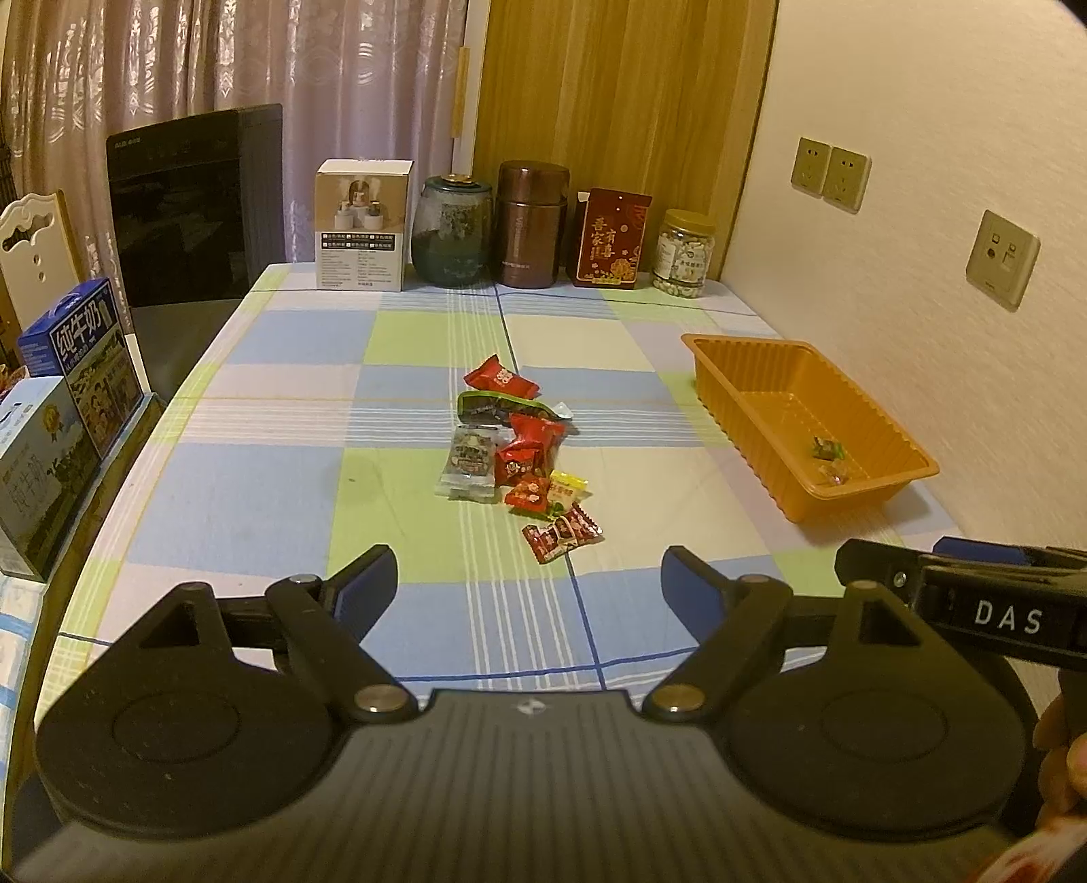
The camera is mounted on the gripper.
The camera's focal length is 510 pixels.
Question: Ignoring left and right, is the orange tray at (772, 394) up or down from the brown canister in the picture?
[A] down
[B] up
Answer: [A] down

Question: Relative position in the image: is the brown canister right or left of the white box at (360, 197)?
[A] left
[B] right
Answer: [B] right

Question: Relative to the brown canister, tell me if the orange tray at (772, 394) is right or left in the image.
[A] left
[B] right
Answer: [B] right

Question: If someone slid the white box at (360, 197) over to the orange tray at (772, 394), would it travel up or down in the frame?
[A] up
[B] down
Answer: [B] down

Question: Does the brown canister span less than 4 centimetres in width?
[A] Yes
[B] No
Answer: [B] No

